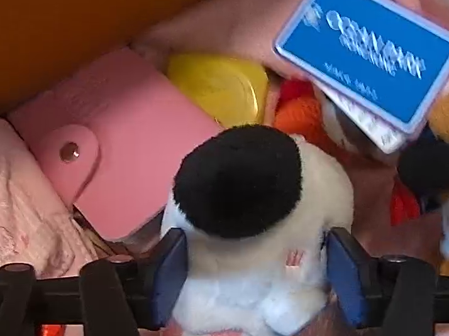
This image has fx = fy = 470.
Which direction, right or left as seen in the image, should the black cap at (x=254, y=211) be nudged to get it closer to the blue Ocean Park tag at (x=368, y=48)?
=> right
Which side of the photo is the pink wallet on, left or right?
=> left
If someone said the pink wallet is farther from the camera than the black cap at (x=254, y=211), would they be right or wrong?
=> right
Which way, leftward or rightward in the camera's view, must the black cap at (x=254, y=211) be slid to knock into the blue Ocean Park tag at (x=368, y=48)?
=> rightward
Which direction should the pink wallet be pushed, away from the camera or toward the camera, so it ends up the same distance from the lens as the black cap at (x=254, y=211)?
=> toward the camera
